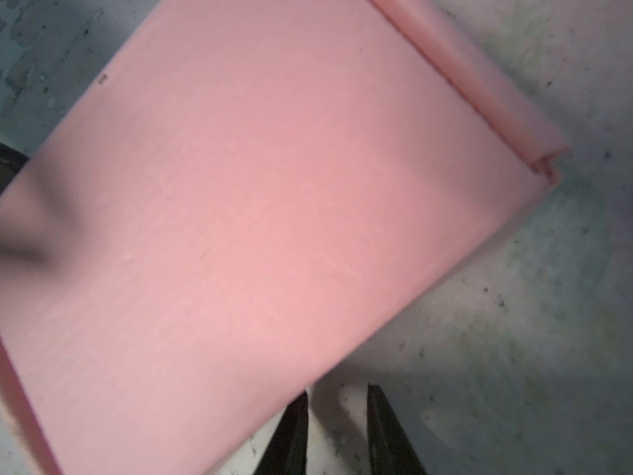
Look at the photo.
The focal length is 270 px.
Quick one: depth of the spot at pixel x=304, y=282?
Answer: 2.6 in
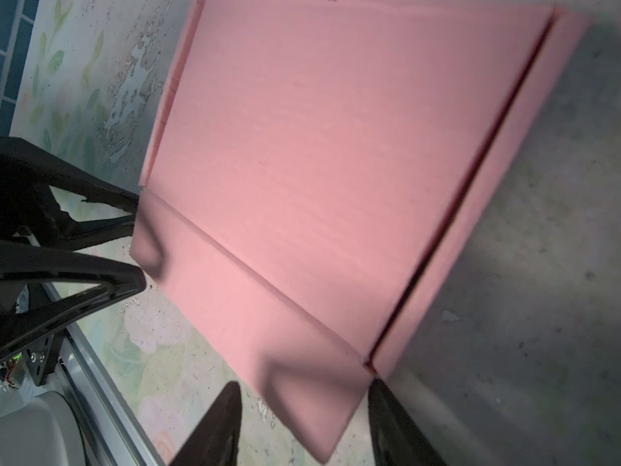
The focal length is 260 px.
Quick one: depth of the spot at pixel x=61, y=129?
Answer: 12.1 in
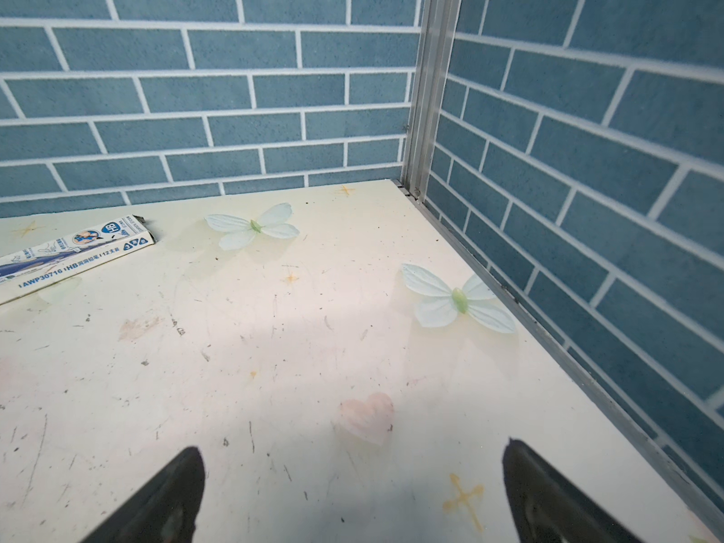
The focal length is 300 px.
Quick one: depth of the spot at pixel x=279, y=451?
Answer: 7.0 in
